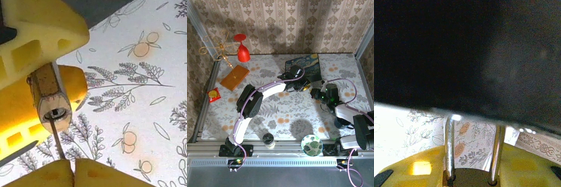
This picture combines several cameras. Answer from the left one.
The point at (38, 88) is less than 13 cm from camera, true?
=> Yes
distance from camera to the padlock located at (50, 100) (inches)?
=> 3.8
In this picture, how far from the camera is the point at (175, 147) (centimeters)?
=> 17.6
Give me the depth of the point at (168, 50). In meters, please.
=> 0.192
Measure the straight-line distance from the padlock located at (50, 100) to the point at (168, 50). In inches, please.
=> 4.6
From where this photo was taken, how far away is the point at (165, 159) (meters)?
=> 0.177
